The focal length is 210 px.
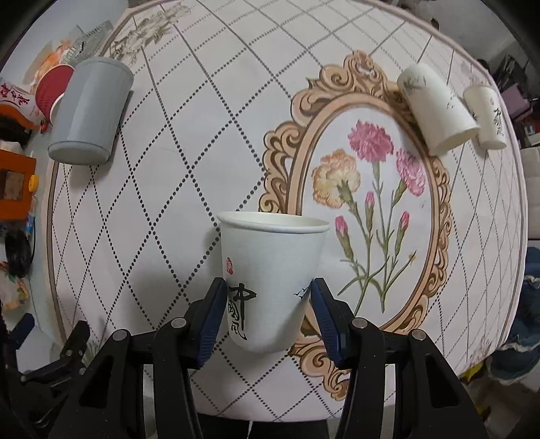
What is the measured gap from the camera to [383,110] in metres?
0.162

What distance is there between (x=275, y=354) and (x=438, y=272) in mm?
187

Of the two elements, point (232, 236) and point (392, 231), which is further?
point (392, 231)

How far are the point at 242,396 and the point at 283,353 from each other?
0.248 feet

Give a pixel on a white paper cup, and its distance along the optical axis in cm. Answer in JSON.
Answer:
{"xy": [270, 280], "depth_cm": 9.8}

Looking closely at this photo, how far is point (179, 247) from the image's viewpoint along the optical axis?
16.5 centimetres

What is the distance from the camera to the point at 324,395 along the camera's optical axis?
6.46 inches

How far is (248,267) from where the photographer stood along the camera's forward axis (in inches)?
3.86

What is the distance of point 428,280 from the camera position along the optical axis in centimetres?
16.3

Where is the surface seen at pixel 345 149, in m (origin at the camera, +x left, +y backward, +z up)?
(-0.066, -0.163, 0.069)

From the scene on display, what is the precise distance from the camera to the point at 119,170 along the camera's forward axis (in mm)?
165

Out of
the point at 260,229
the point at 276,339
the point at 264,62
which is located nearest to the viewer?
the point at 260,229

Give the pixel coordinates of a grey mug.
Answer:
(89, 111)

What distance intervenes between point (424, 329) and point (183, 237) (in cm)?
26.6

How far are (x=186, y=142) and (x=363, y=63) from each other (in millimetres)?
213

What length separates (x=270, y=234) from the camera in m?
0.092

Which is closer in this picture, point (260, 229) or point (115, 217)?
point (260, 229)

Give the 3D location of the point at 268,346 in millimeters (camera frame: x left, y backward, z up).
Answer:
(0, -115, -73)

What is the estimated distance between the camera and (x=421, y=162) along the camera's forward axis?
162 millimetres
